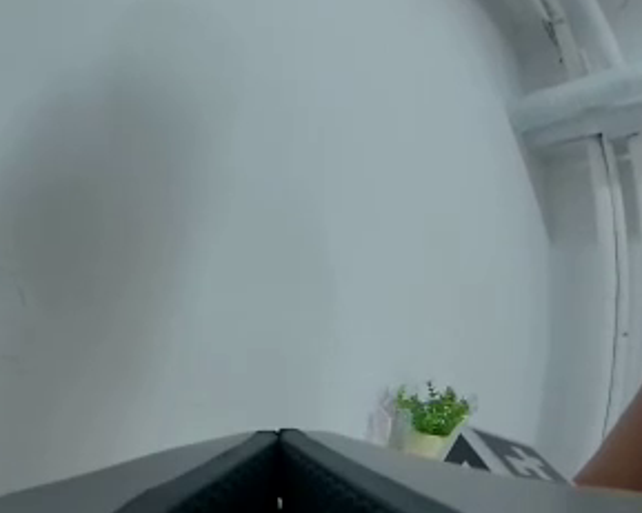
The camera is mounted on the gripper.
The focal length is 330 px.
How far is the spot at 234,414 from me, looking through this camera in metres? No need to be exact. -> Estimated at 0.47 metres.
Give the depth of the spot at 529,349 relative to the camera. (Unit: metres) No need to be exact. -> I'd say 1.30 metres.
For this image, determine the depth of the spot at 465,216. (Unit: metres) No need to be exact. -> The depth is 0.98 metres.
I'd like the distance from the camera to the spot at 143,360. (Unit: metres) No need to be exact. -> Roughly 0.39 metres.
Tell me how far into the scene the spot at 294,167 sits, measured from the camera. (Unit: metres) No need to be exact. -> Its depth is about 0.59 metres.
